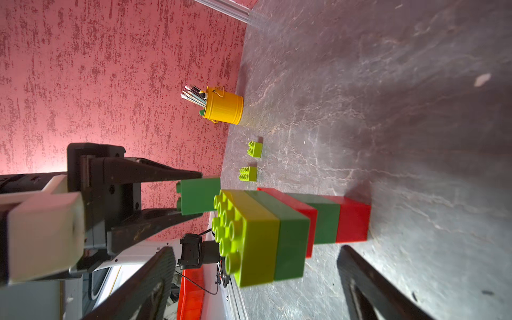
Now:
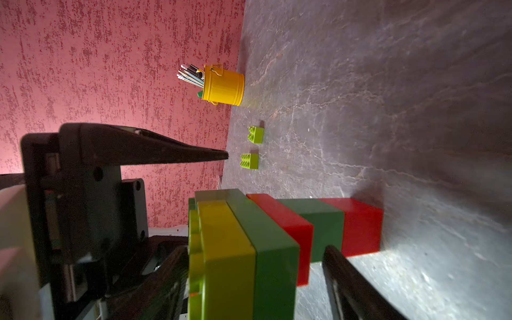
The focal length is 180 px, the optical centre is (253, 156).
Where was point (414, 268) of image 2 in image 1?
[394, 247]
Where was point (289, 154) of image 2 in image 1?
[287, 165]
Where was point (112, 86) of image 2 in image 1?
[116, 103]
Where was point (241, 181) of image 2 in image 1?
hidden
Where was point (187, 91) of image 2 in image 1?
[187, 110]
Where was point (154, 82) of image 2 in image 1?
[156, 100]
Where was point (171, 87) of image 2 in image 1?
[173, 106]
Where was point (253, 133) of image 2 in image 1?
[252, 147]
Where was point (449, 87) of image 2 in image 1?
[409, 106]
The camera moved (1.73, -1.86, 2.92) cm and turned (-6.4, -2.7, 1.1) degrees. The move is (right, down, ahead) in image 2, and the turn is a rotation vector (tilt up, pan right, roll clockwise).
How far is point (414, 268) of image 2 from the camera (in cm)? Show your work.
In image 1: (394, 247)
Lens distortion: small, but non-square pixels can throw off triangulation
Depth by eye ≈ 11.7 cm
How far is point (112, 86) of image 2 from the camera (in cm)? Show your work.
In image 1: (116, 103)
Lens distortion: small
Corrected for the turn = (116, 103) rotated by (6.4, 2.7, -1.1) degrees = (123, 85)
Disparity in x = 123 - 112 = 11 px
Pixels from centre = 123 - 253 = -130 px
Depth = (focal length * move right - pixels from centre * move ahead) / disparity = (180 * 1.73 - (-130) * 2.92) / 11 = (311.4 - (-379.6)) / 11 = 691 / 11 = 62.8 cm
